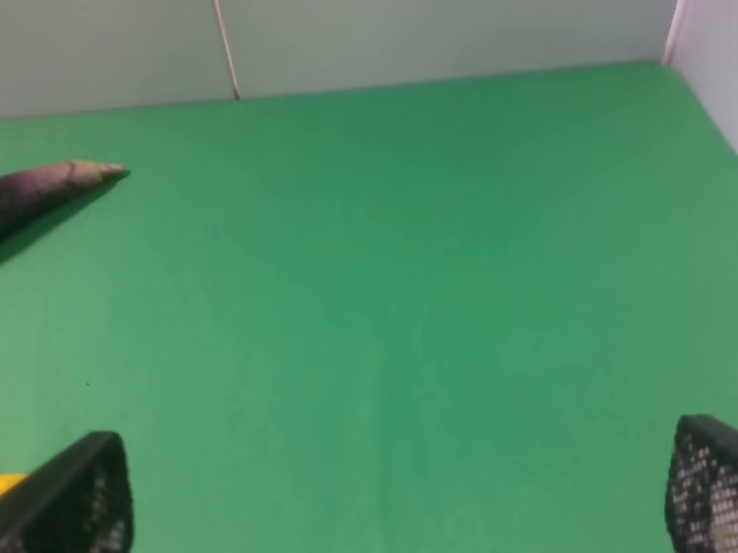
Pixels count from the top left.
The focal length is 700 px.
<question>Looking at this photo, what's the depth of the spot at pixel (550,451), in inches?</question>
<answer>It's roughly 15.5 in from the lens.</answer>
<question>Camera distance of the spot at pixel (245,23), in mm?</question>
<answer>Somewhere near 611 mm.</answer>
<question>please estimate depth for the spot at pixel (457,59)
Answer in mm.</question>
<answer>The depth is 654 mm.</answer>
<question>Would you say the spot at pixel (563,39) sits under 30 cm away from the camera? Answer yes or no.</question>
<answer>No.</answer>
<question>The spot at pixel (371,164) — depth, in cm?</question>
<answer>58.6 cm or so.</answer>
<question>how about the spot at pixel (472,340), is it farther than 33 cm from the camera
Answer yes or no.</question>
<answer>Yes.</answer>
